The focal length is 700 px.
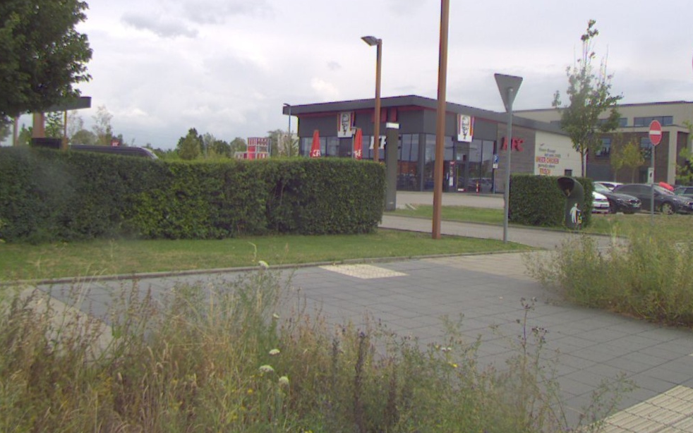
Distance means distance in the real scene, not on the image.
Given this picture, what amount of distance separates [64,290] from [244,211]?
638 cm

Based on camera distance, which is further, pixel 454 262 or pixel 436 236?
pixel 436 236

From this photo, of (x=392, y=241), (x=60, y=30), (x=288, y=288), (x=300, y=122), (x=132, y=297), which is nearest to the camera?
(x=132, y=297)

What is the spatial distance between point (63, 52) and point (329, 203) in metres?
6.30

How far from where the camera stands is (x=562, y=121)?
71.0 ft

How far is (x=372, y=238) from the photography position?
1348 cm

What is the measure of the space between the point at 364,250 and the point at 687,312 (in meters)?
4.93

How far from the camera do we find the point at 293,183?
13738 mm

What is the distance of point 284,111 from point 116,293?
5345 cm

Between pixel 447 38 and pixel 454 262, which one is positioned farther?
pixel 447 38

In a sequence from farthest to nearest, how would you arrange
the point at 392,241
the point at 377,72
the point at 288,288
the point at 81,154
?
the point at 377,72 > the point at 392,241 > the point at 81,154 > the point at 288,288

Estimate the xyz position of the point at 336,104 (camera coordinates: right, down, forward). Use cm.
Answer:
(-86, -840, 5438)

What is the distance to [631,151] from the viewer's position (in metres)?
61.4

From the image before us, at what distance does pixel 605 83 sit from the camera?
21532 millimetres

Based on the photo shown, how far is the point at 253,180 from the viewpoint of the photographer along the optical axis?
13.0 m

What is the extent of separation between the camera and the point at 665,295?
7590 millimetres

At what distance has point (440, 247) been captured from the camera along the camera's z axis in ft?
39.9

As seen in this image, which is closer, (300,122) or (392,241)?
(392,241)

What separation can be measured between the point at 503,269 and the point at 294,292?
12.7 ft

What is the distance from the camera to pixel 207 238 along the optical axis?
11607mm

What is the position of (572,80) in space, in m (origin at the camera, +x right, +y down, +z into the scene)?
(6.68, -3.92, 21.16)

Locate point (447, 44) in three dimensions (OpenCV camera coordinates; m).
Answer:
(2.12, -3.51, 14.89)

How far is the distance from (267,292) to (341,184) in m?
7.03
